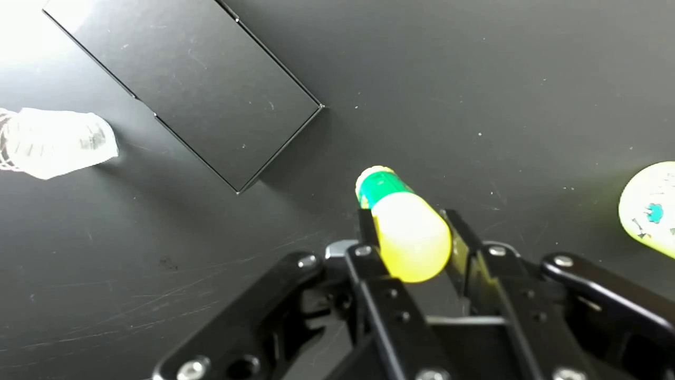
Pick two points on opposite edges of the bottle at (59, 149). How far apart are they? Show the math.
Real size ≈ 5.7 cm
Edge pixels: (59, 111), (59, 176)
Size in pixels = 176 - 111 = 65 px
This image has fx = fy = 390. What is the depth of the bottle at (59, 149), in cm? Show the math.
Depth = focal length · real size / size in pixels = 390 · 5.7 / 65 = 34.2 cm
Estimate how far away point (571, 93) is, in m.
0.361
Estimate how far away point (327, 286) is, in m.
0.117
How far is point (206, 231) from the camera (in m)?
0.404
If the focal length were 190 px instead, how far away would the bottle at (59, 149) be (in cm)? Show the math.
Depth = focal length · real size / size in pixels = 190 · 5.7 / 65 = 16.7 cm
